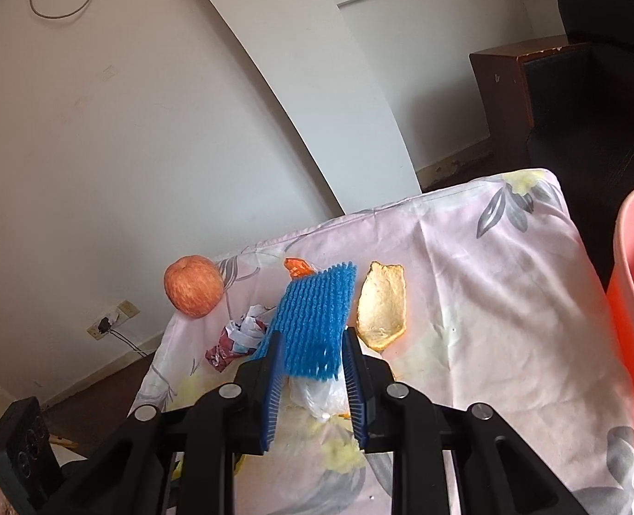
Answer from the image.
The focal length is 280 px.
[request] I'm trying to tell which is farther from the camera, the spot at pixel (491, 104) or the spot at pixel (298, 392).
[reply] The spot at pixel (491, 104)
[request] How do the spot at pixel (471, 374) and the spot at pixel (416, 32) compare, which is closer to the camera?
[reply] The spot at pixel (471, 374)
[request] The spot at pixel (462, 350) closer than 17 inches to the lens? Yes or no?
[reply] Yes
[request] I want to know how far the spot at pixel (275, 44) is from the camera.
[reply] Approx. 23 inches
[request] If you stretched a string from the spot at pixel (471, 374) straight to the spot at pixel (275, 44), how long would it be?
[reply] Approx. 31 inches
[request] Distance between the spot at pixel (298, 392) and the spot at pixel (462, 350) please
[reply] Approx. 5 inches
